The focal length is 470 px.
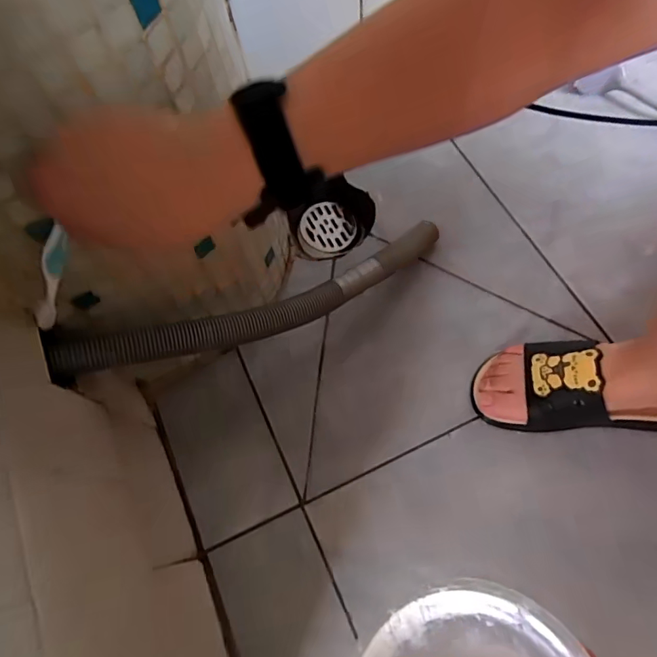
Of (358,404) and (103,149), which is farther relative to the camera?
(358,404)

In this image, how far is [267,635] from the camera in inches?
17.27

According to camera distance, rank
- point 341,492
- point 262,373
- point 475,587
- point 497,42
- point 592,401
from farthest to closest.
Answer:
point 262,373 > point 341,492 > point 592,401 > point 497,42 > point 475,587

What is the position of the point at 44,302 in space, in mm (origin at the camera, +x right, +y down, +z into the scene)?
(-220, -20, 365)

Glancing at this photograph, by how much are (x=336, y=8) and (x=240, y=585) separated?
619 mm

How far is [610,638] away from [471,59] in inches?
19.65

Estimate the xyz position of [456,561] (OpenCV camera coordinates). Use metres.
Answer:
(0.126, 0.230, 0.465)

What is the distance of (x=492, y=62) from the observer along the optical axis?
0.729 feet

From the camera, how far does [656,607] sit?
0.44 m

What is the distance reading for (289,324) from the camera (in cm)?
48.5

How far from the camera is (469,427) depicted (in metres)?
0.53

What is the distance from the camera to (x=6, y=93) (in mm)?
242

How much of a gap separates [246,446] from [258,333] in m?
0.16

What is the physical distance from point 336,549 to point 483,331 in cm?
30.6

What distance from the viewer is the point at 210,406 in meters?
0.56

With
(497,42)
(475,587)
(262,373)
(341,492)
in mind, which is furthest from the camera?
(262,373)

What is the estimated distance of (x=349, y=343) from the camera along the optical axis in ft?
1.93

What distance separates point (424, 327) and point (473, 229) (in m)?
0.16

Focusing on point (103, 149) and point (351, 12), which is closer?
point (103, 149)

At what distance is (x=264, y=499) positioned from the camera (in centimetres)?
51.1

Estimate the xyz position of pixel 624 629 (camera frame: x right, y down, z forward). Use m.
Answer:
(0.272, 0.277, 0.434)

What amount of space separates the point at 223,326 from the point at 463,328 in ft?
0.99

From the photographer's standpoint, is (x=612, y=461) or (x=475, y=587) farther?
(x=612, y=461)
